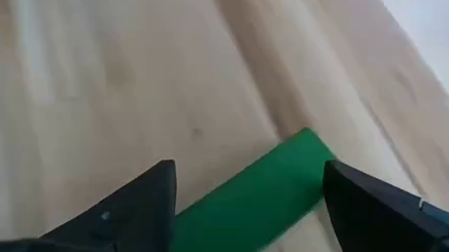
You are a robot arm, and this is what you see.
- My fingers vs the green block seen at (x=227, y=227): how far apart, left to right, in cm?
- left by 1.0 cm
